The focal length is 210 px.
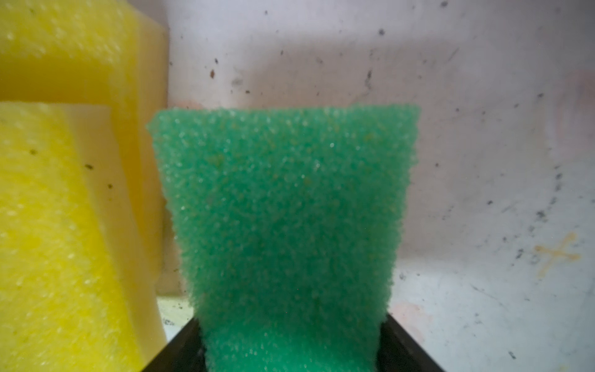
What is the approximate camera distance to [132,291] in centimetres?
7.7

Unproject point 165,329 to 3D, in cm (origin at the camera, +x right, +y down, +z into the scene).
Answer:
(-8.4, 8.3, 13.8)

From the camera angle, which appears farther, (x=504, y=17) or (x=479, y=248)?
(x=479, y=248)

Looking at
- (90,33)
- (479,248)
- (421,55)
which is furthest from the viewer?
(479,248)

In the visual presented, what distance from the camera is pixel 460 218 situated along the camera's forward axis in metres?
0.107

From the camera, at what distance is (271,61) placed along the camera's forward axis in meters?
0.085

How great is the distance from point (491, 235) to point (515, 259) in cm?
2.3

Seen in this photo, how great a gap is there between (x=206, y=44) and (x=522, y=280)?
0.198m

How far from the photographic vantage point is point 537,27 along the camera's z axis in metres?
0.079

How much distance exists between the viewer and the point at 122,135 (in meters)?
0.072

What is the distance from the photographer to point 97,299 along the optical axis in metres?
0.071

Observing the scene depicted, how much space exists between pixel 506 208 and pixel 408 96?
76 mm

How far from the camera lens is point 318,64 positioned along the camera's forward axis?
0.085m

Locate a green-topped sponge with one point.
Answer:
[283, 209]

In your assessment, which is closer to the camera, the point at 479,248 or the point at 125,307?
the point at 125,307

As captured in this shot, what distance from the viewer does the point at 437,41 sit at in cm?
8.1

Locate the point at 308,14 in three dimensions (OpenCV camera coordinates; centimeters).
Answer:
(0.6, -6.4, 7.9)

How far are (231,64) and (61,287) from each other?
0.095 metres
